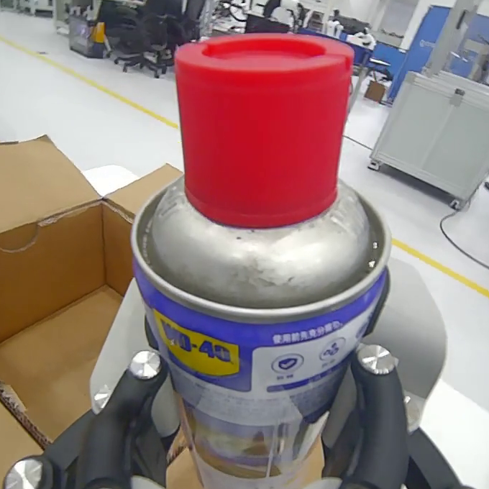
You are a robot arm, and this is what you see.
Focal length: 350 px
**Were the photo printed and hung upside down on a wall, which of the round metal disc at (23, 478) or the spray can at (259, 259) would be seen nearer the floor?**
the spray can

**If objects were handed over in order from the top of the image to the bottom, which of the round metal disc at (23, 478) or the red cap at (262, 103) would be handed over last?**
the round metal disc

**If this photo were flipped left-to-right, would the red cap at (262, 103) be to the right or left of the round metal disc at (23, 478)?**
left

**Which direction, right or left, should a viewer glance to move from the red cap at (262, 103) over to the round metal disc at (23, 478) in this picture?**
left

